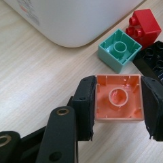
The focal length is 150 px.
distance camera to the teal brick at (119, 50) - 15cm
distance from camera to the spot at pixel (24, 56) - 17cm
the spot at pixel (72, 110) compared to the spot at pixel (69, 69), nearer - the spot at pixel (72, 110)
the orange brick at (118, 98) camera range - 9cm
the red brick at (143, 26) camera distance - 14cm
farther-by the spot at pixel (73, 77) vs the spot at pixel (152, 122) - 8cm
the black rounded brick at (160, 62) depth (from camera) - 13cm
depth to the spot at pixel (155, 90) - 8cm
